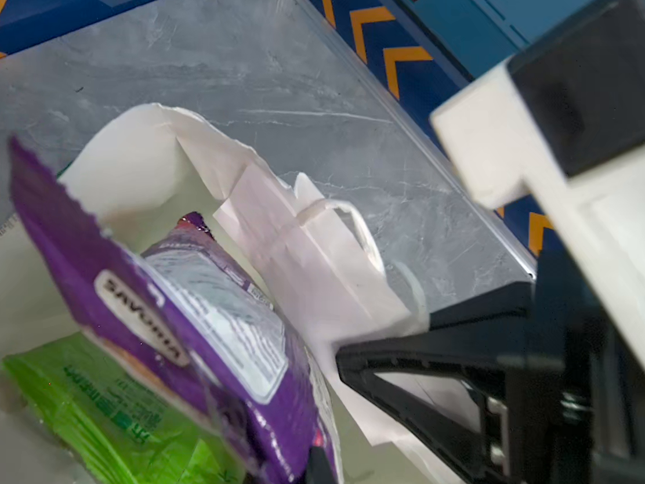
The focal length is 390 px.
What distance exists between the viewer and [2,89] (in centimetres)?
42.4

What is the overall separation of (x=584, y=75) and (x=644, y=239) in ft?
0.139

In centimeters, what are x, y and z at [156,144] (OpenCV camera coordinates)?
(-7.6, -4.1, 17.1)

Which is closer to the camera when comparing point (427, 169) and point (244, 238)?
point (244, 238)

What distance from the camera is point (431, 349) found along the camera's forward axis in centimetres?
14.1

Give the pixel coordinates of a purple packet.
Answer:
(168, 304)

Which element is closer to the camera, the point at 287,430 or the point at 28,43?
the point at 287,430

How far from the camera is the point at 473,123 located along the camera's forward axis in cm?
10.2

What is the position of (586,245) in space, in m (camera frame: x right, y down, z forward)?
(0.062, 0.001, 0.099)

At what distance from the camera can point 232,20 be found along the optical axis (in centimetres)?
57.0

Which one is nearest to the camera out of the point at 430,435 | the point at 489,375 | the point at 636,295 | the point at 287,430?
the point at 287,430

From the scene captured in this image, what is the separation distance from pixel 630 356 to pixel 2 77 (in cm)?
59.6

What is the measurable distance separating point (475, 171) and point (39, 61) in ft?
1.812

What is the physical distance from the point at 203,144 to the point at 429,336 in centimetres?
11.7

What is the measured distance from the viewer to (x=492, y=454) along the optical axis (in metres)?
0.139

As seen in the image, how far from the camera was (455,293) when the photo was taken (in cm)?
52.4

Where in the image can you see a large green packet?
[132,418]

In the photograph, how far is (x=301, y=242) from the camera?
164 millimetres

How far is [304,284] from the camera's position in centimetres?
17.3
